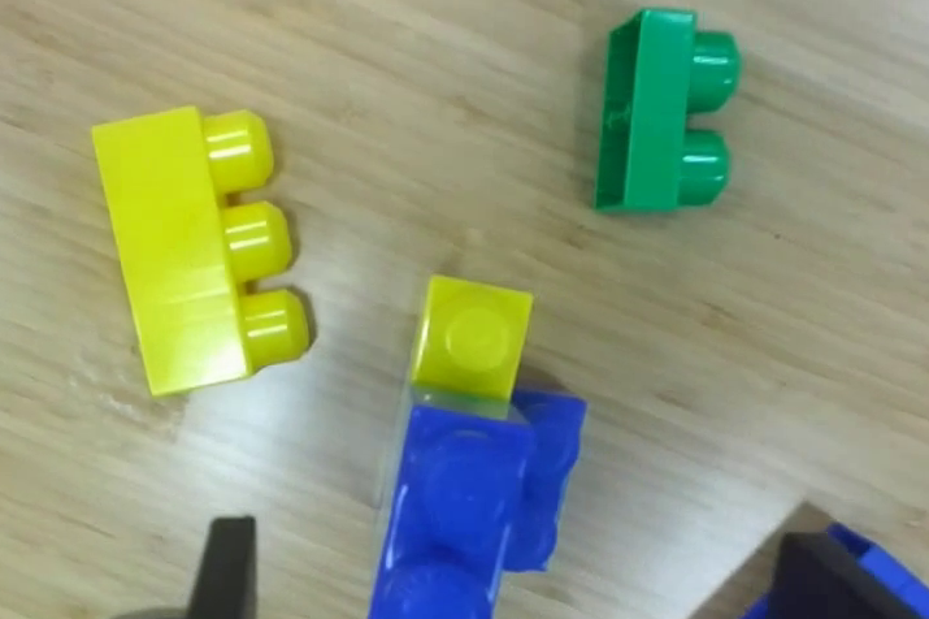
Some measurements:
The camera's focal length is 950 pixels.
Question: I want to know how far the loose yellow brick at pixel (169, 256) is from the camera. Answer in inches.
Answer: 13.1 inches.

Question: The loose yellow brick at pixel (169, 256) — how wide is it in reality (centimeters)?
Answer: 6.1 centimeters.

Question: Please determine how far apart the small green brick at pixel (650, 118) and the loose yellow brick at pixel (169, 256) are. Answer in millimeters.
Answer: 168 millimeters.

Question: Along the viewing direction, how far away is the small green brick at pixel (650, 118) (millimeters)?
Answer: 314 millimeters.

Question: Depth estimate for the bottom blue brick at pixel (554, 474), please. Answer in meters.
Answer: 0.325 meters.

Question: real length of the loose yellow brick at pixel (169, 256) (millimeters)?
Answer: 94 millimeters.

